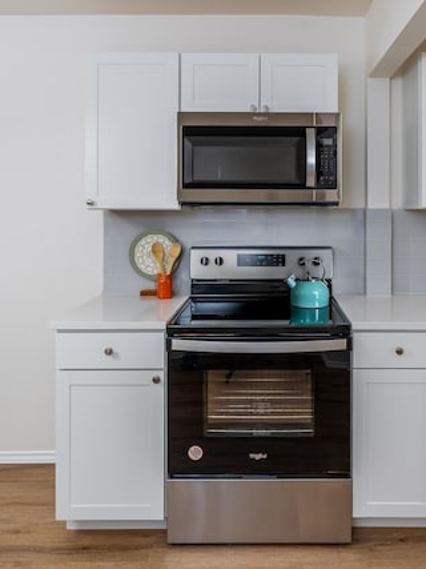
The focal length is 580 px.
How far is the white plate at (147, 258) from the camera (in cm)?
291.2
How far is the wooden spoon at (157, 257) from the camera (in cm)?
287.3
